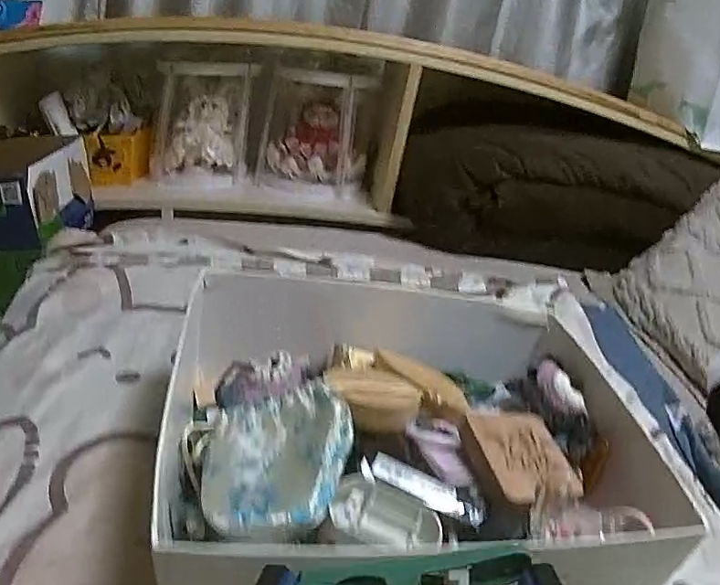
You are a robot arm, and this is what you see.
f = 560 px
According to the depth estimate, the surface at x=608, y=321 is 73.1cm from the camera.
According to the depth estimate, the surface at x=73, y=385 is 43.9cm from the camera.
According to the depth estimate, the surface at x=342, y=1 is 102.7cm from the camera.
